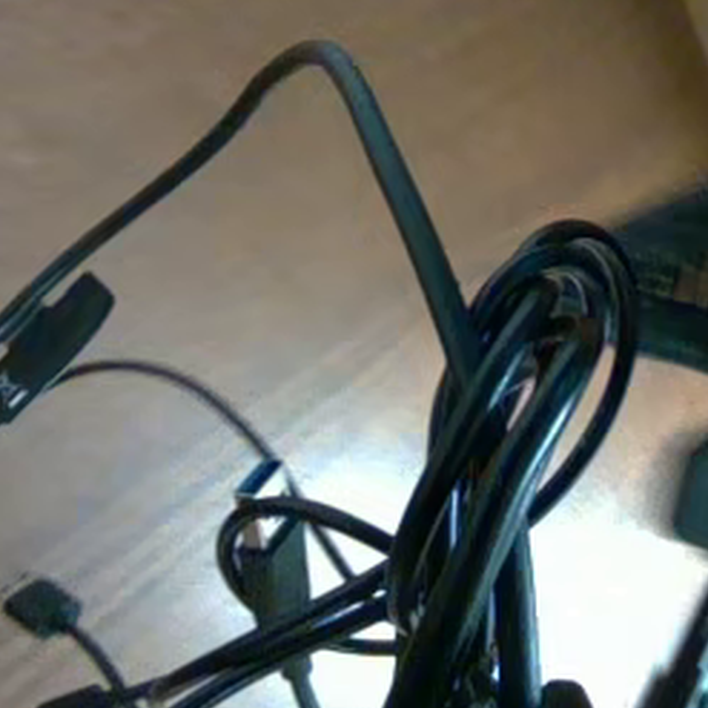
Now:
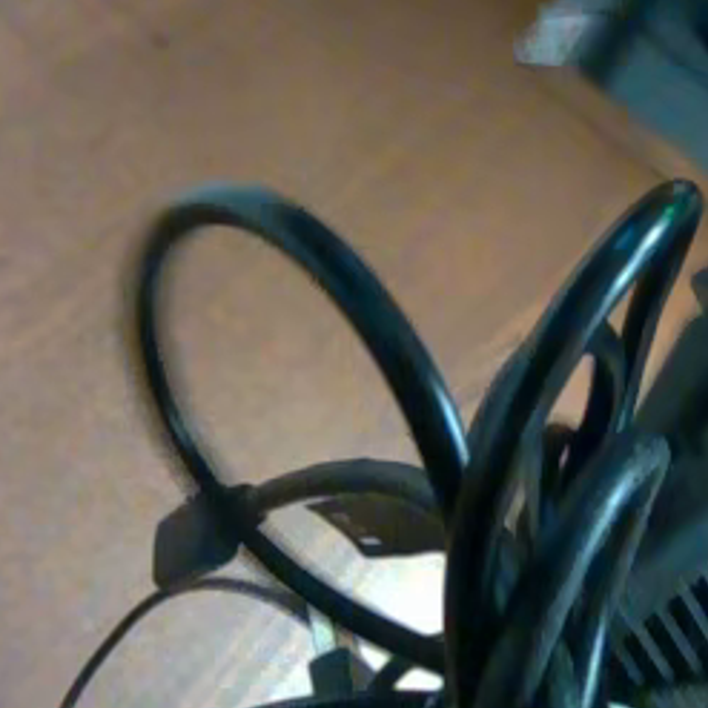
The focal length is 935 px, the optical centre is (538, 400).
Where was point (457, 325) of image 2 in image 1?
[489, 205]
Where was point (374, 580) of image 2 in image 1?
[368, 404]
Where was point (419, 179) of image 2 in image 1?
[490, 61]
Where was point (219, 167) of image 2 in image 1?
out of view
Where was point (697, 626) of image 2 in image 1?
moved
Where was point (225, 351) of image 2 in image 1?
[291, 160]
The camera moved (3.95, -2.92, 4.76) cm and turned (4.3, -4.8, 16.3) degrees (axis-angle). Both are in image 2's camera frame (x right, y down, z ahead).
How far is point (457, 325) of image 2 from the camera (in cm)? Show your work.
Match in image 1: (489, 205)
Lens distortion: small
With the camera's turn undone = (489, 205) rotated by (-4.3, 4.8, -16.3) degrees = (524, 287)
Disparity in x = 524 − 457 = 67 px
Pixels from centre = 524 − 538 = -14 px
Depth = (focal length × move right − pixels from centre × move ahead) / disparity = (935 × 3.95 − (-14) × 4.76) / 67 = (3693.25 − (-66.64)) / 67 = 3759.89 / 67 = 56.1 cm
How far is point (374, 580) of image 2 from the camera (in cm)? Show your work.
Match in image 1: (368, 404)
Lens distortion: small
With the camera's turn undone = (368, 404) rotated by (-4.3, 4.8, -16.3) degrees = (464, 509)
Disparity in x = 464 − 374 = 90 px
Pixels from centre = 464 − 538 = -74 px
Depth = (focal length × move right − pixels from centre × move ahead) / disparity = (935 × 3.95 − (-74) × 4.76) / 90 = (3693.25 − (-352.24)) / 90 = 4045.49 / 90 = 44.9 cm
